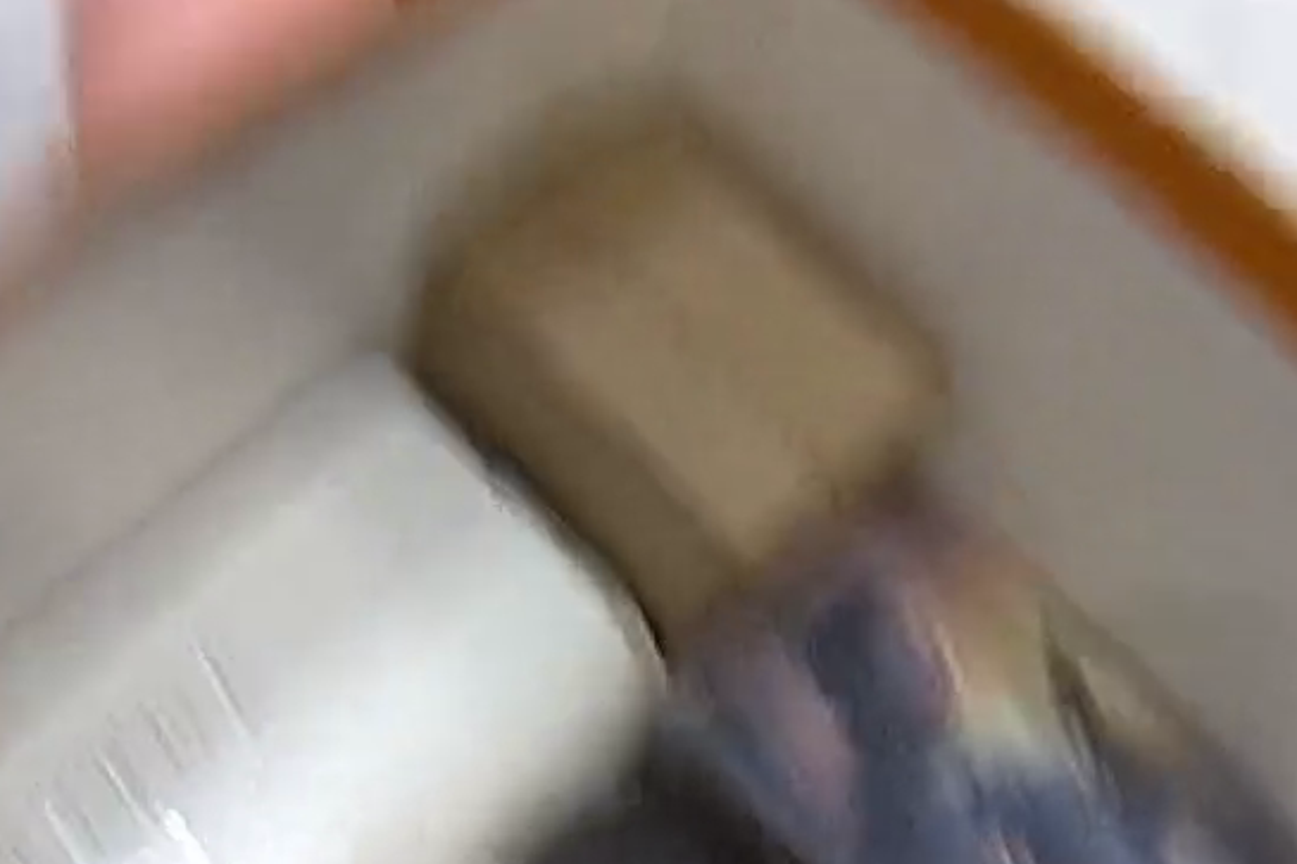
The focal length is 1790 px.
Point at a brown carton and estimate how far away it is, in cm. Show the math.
Position in the image: (679, 362)
Endpoints: (504, 184), (831, 523)
Size in the image = sqrt((831 - 504)^2 + (523 - 184)^2) = 471 px
Actual size: about 6.0 cm
Distance from the camera = focal length * actual size / size in the image = 1790 * 6.0 / 471 = 22.8 cm
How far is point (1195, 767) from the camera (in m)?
0.249
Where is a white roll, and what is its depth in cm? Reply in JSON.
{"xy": [234, 741], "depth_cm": 21.8}
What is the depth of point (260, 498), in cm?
22.8
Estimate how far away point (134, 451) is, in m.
0.213
